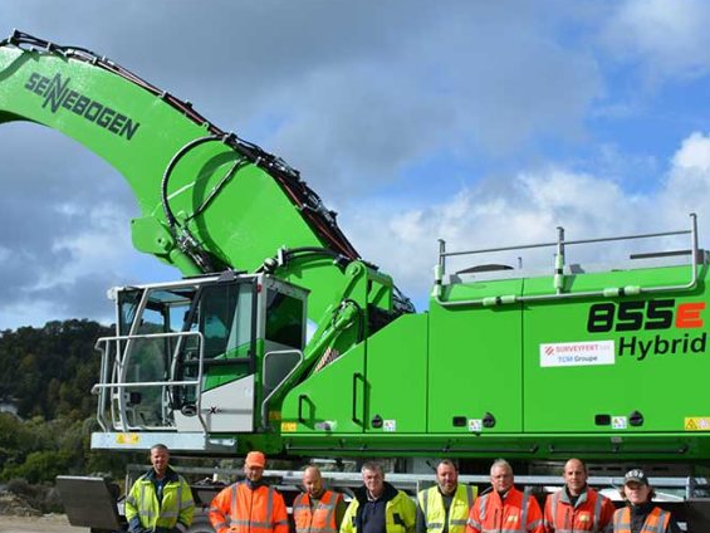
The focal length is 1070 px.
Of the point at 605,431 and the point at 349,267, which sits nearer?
the point at 605,431

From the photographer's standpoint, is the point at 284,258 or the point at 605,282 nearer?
the point at 605,282

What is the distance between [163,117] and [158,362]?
9.99ft

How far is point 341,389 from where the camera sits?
33.9ft

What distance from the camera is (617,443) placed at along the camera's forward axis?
9.09 m

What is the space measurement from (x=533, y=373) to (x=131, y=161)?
18.9ft

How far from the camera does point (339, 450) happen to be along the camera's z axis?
10459 millimetres

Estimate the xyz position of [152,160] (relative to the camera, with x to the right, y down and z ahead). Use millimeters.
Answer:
(-2397, -1259, 12516)

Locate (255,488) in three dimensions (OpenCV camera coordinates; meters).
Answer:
(-0.93, 2.08, 9.92)

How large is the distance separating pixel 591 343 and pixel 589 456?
0.98 meters

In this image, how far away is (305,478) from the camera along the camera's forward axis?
9.61 meters

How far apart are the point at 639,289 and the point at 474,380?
1627 mm

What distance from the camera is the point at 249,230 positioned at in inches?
468

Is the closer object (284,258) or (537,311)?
(537,311)

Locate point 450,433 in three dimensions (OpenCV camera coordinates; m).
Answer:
(0.86, 1.51, 9.70)

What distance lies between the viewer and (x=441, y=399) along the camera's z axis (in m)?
9.77

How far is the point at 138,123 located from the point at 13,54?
241 centimetres

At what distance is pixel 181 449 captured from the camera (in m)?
10.9

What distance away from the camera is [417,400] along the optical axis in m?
9.88

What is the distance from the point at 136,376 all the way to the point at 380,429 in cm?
298

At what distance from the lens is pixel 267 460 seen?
11155 millimetres
